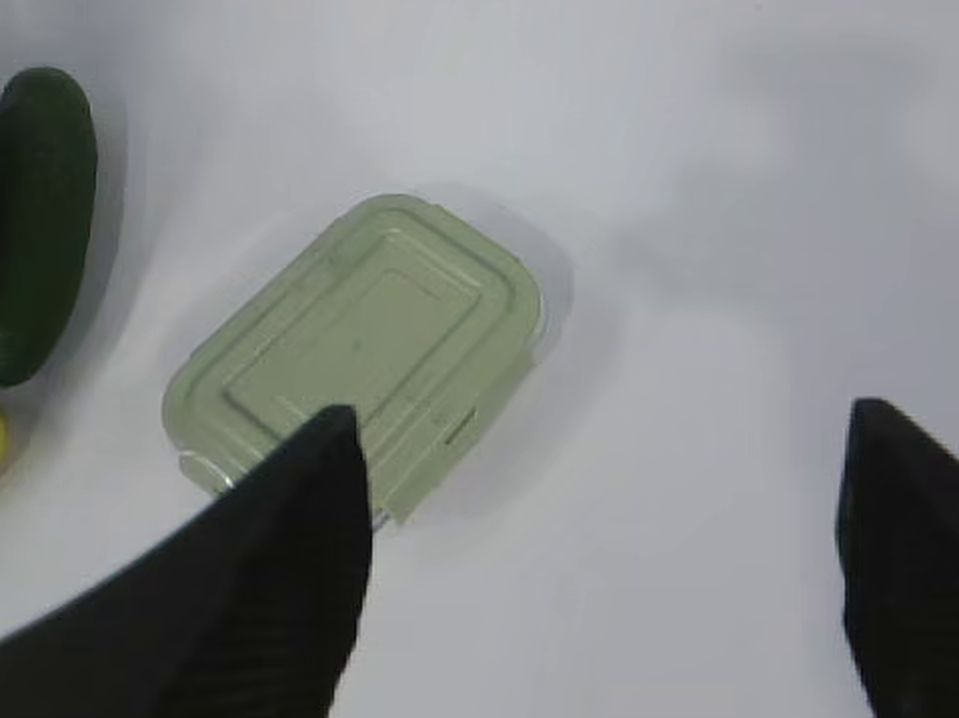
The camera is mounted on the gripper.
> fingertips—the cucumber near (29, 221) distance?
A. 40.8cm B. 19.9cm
A.
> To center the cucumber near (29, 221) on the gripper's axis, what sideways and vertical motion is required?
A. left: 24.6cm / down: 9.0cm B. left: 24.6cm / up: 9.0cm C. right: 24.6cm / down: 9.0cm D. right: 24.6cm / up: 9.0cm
A.
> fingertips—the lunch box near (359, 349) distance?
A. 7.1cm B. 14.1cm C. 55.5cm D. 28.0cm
D.
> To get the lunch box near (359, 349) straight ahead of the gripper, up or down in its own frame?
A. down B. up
A.
